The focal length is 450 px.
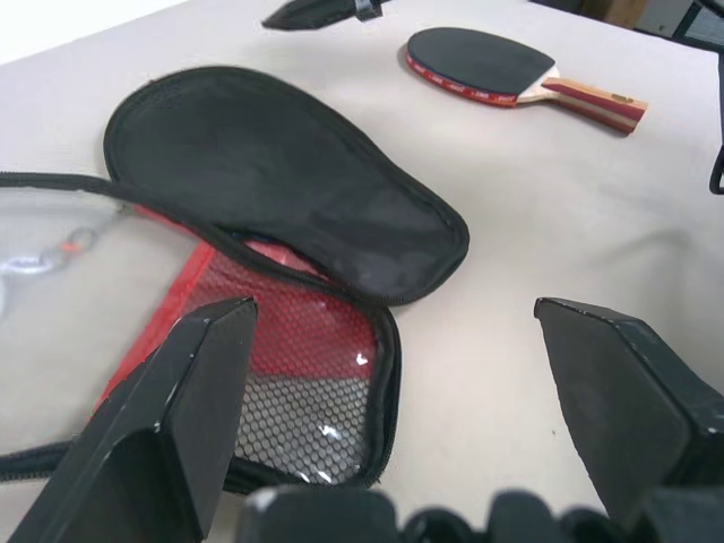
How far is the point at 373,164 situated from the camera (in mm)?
341

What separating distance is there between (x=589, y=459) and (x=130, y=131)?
36.3 cm

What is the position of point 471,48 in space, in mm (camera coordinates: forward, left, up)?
(507, -125, 263)

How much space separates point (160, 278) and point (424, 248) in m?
0.162

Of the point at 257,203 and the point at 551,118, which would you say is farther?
the point at 551,118

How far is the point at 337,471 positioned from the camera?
0.186 meters

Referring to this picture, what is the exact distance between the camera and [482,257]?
304 mm

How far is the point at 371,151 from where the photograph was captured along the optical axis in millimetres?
350

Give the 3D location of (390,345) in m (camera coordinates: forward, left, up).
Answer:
(0.231, -0.014, -0.036)

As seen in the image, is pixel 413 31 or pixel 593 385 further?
pixel 413 31

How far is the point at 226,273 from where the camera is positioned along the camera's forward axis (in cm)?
25.1

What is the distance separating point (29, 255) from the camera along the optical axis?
0.860 feet

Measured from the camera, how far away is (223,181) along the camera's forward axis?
1.015 ft

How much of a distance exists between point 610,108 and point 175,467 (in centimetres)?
48.7

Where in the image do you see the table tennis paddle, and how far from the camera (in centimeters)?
(508,76), 46.4 centimeters

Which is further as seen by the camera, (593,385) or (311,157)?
(311,157)

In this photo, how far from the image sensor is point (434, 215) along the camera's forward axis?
0.308 m

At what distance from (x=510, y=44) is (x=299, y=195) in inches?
15.00
